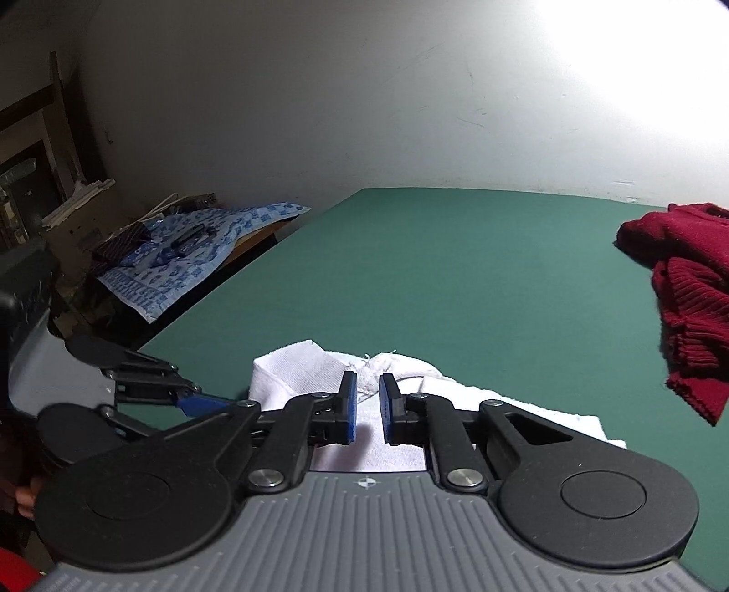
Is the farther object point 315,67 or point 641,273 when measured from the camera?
point 315,67

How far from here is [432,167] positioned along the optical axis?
0.64 meters

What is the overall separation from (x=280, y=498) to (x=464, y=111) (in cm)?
64.2

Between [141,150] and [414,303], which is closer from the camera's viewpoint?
[414,303]

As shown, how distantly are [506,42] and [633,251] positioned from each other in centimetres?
39.5

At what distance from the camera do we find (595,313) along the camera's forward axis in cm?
27.4

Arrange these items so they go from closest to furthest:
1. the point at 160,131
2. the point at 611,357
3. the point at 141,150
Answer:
the point at 611,357 → the point at 160,131 → the point at 141,150

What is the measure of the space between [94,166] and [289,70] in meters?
1.74

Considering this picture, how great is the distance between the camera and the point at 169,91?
86.2 centimetres

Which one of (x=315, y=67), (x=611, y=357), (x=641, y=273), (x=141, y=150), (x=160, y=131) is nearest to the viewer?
(x=611, y=357)

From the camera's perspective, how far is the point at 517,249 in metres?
0.40

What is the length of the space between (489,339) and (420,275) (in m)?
0.13

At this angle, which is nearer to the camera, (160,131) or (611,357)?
(611,357)

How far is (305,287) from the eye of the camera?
0.42 metres

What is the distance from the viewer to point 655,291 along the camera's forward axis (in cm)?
27.0

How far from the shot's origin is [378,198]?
0.66 meters

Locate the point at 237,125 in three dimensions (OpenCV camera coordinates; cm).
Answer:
(-37.3, -48.7, 81.9)

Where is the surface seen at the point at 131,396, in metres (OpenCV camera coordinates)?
(-0.156, 0.064, 0.177)

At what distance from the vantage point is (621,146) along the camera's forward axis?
1.366 ft

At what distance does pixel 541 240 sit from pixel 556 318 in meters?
0.16

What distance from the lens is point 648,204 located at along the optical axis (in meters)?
0.44

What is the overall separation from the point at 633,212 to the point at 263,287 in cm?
59.2

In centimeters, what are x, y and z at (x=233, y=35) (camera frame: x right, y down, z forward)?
(-35.5, -68.8, 63.6)
